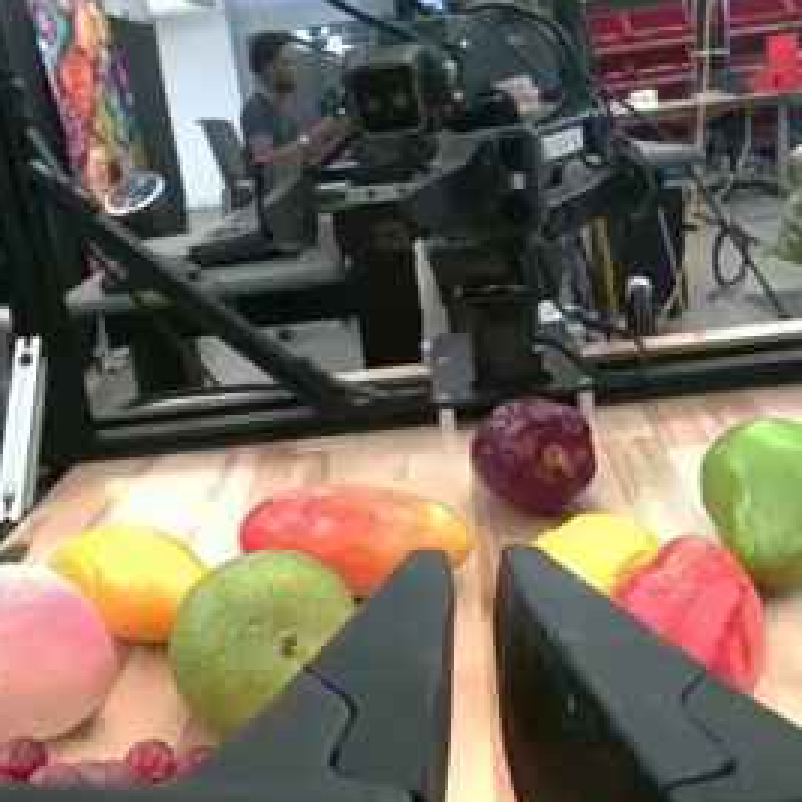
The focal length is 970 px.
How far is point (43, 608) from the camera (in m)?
0.427
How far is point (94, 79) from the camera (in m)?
2.896
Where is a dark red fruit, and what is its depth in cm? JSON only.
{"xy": [533, 449], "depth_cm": 55.5}
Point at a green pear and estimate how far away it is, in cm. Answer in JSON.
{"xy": [779, 482], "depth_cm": 47.2}
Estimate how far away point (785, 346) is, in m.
0.730
